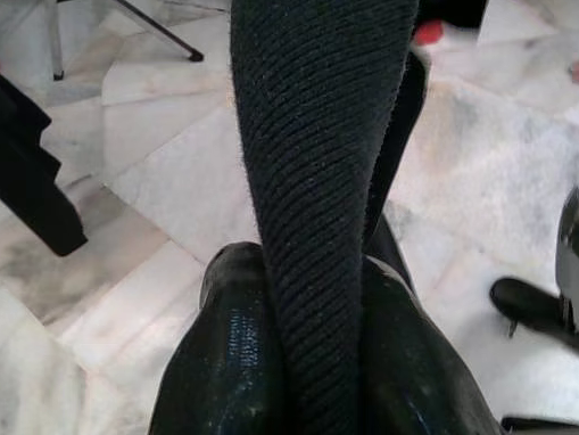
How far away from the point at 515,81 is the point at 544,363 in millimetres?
567

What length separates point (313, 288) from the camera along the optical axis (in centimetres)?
6.1

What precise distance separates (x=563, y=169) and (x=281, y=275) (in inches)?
37.08

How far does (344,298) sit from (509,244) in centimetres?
83.0

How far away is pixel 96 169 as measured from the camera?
1030mm

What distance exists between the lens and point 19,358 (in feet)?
2.85

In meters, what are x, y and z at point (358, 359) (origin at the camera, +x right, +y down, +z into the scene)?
(0.009, 0.019, 0.062)

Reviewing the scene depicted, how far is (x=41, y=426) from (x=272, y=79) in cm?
96.2

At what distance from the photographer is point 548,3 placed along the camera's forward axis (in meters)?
1.03

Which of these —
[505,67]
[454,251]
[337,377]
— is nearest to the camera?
[337,377]

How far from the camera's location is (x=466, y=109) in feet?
3.13

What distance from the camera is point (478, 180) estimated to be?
0.87 meters

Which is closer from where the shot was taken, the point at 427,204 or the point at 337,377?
the point at 337,377

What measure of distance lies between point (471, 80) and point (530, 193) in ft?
0.93

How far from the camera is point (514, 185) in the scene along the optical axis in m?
0.86

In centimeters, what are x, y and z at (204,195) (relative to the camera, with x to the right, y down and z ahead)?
(-17.9, -4.6, 95.2)

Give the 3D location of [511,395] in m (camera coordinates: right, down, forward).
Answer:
(0.328, 0.264, 0.682)

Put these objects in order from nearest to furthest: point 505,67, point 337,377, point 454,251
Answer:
1. point 337,377
2. point 454,251
3. point 505,67

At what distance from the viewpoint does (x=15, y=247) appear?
0.98 m

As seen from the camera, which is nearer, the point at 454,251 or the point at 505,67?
the point at 454,251

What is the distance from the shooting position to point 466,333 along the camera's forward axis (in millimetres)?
744

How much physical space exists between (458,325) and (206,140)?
629 millimetres
